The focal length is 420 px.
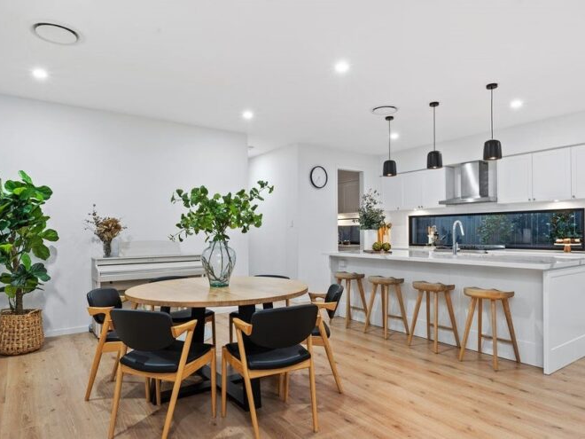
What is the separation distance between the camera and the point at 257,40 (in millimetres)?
3407

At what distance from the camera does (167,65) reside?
386 cm

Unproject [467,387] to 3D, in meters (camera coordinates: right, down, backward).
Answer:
(1.34, 1.28, -3.25)

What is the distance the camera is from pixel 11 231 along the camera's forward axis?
13.2 feet

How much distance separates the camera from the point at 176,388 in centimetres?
237

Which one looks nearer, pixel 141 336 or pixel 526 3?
pixel 141 336

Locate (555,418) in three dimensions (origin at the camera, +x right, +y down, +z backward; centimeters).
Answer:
(169, 128, -275)

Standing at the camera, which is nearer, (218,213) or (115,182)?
(218,213)

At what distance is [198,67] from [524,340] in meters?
3.85

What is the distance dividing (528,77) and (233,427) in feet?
13.5

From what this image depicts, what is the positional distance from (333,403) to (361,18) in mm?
2762

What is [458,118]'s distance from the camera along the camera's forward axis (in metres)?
5.60

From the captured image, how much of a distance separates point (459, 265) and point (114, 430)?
336 centimetres

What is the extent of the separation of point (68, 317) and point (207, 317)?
2.25 meters

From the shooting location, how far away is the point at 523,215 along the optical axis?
20.5 feet

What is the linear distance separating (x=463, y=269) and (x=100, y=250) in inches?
160

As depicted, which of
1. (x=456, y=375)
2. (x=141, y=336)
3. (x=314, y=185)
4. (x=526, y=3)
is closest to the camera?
(x=141, y=336)

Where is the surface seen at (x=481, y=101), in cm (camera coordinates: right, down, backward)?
(219, -137, -493)

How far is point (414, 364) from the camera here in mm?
3762

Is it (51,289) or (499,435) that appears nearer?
(499,435)

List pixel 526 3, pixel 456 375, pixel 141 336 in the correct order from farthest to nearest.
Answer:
pixel 456 375
pixel 526 3
pixel 141 336

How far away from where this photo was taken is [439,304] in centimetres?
445

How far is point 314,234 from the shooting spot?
23.3ft
